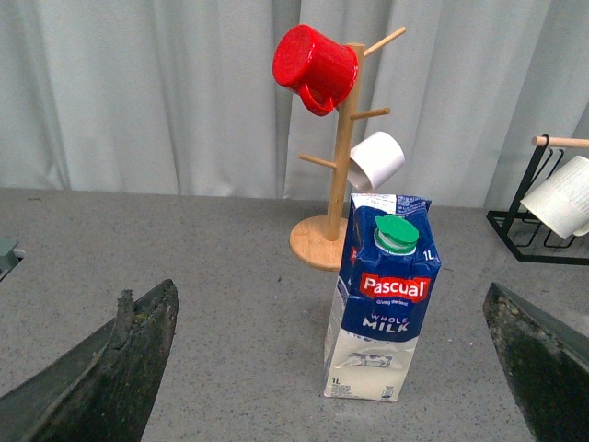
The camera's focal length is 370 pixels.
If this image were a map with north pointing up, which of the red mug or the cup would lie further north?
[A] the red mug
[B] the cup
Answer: A
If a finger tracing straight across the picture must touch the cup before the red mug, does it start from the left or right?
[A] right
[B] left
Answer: A
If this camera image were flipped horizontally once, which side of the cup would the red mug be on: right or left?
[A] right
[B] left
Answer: A
